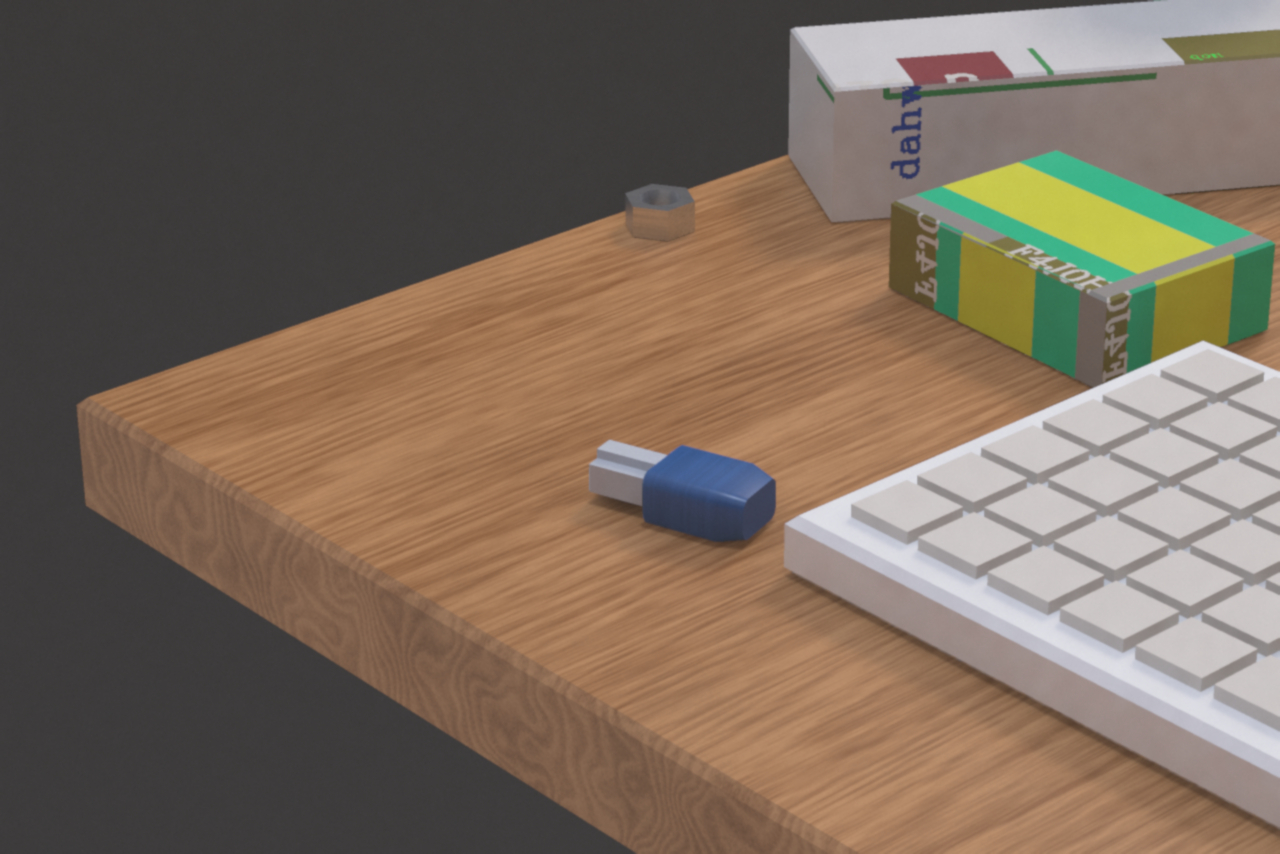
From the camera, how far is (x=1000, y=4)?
144.2 centimetres

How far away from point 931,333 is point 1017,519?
12.7 centimetres

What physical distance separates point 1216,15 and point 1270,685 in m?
0.313

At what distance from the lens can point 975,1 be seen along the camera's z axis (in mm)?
1430

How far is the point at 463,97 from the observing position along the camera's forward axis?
124.9cm

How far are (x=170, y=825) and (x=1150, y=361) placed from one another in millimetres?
623

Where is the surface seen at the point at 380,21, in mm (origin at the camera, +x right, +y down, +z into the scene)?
(-96, -150, 1209)

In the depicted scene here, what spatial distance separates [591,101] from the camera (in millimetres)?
1295

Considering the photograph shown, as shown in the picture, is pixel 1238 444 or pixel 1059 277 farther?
pixel 1059 277

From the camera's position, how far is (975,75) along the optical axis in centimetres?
82.9

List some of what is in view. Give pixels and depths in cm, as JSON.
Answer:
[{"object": "plug", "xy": [687, 489], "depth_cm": 68.3}]

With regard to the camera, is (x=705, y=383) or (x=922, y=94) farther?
(x=922, y=94)

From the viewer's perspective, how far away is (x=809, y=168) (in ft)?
2.808

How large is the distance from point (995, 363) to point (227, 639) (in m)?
0.562

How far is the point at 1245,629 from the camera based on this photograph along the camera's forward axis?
2.029 ft

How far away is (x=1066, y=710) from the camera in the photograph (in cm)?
61.9

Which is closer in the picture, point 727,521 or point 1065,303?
point 727,521

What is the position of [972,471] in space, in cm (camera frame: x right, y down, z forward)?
(6.9, 0.9, 67.7)
